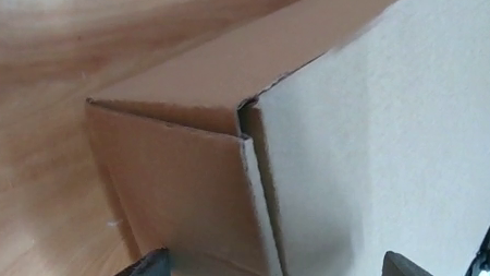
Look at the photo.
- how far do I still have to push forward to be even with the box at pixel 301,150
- Roughly 0.9cm.
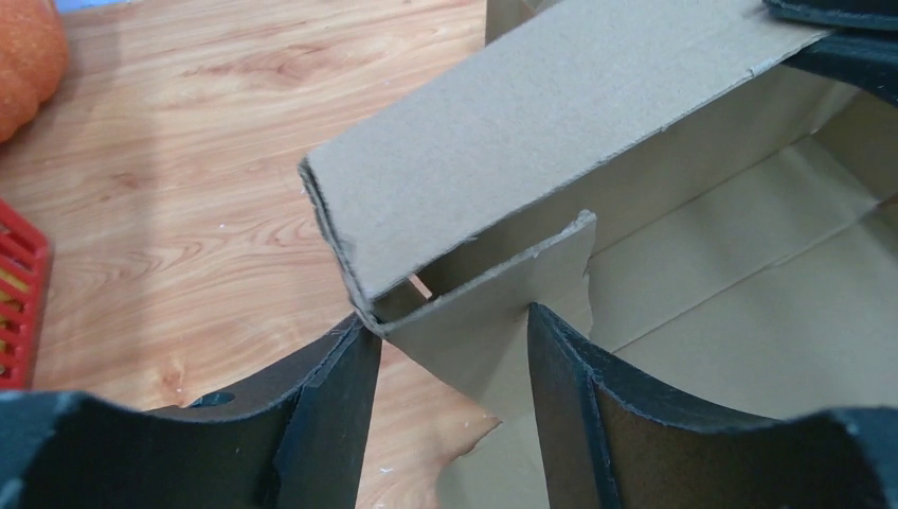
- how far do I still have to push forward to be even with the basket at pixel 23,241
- Roughly 11.8cm.
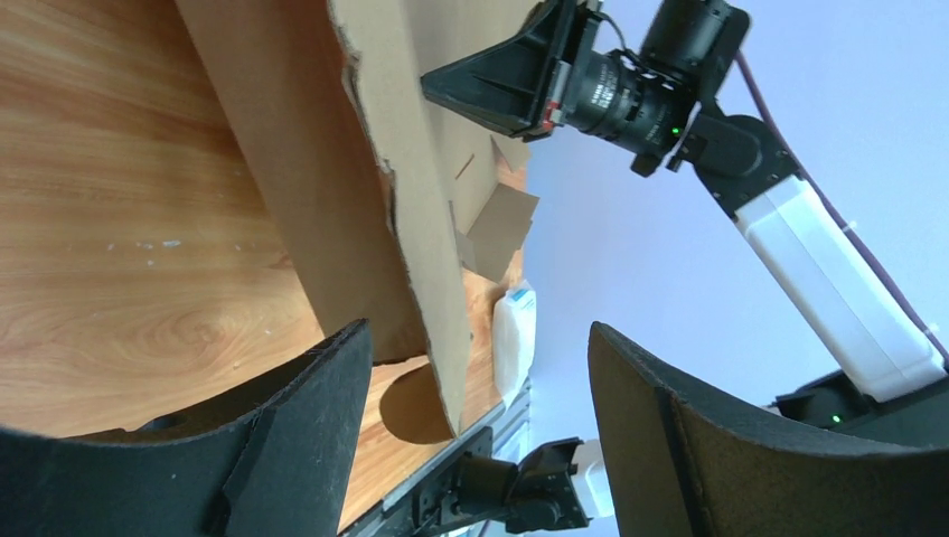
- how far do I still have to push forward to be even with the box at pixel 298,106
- Roughly 6.6cm.
